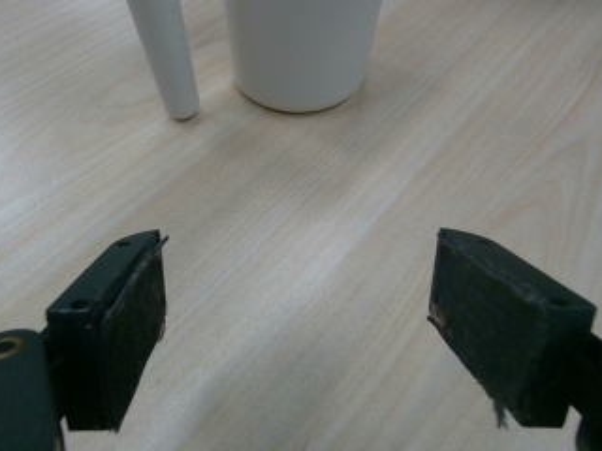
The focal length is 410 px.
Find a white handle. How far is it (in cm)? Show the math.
Position in the image: (166, 64)
Edges: (149, 61), (188, 53)
Span in the image = √((188 − 149)² + (61 − 53)²) = 40 px
Actual span ≈ 1.7 cm
Depth = focal length × actual span / span in the image = 410 × 1.7 / 40 = 17.4 cm
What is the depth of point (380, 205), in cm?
17.1
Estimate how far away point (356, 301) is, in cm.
14.7
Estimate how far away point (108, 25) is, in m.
0.26
